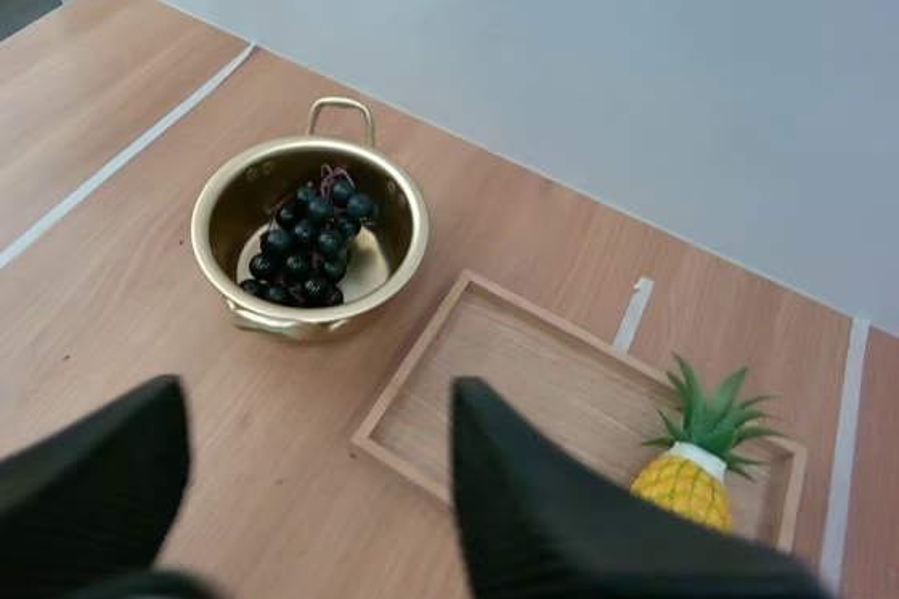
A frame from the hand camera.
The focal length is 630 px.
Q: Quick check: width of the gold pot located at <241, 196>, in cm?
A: Best guess: 16.0 cm.
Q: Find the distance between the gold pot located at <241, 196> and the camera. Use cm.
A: The gold pot located at <241, 196> sits about 47.9 cm away.
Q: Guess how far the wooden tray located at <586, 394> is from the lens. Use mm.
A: Estimated at 443 mm.
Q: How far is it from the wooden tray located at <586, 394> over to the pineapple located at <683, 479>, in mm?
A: Just about 97 mm.
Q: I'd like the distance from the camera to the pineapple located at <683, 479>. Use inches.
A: Estimated at 13.9 in.
